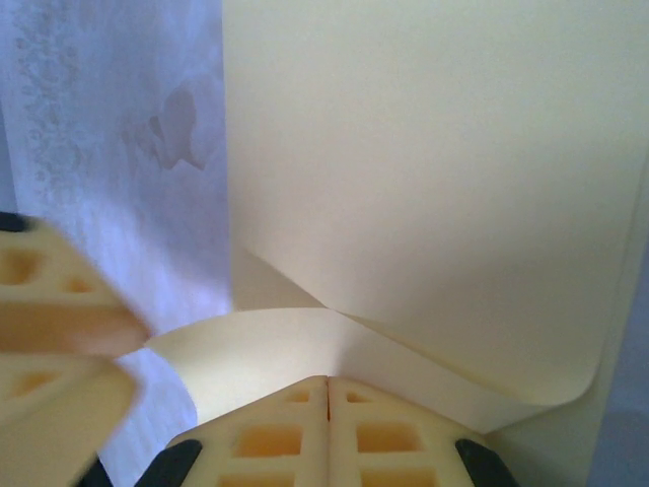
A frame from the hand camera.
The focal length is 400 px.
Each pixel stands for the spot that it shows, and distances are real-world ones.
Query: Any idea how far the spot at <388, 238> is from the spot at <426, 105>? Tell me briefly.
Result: Straight line: 2.5 cm.
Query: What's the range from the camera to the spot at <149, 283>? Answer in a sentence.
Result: It's about 18.6 cm away.
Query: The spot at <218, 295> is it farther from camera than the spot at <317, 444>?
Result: Yes
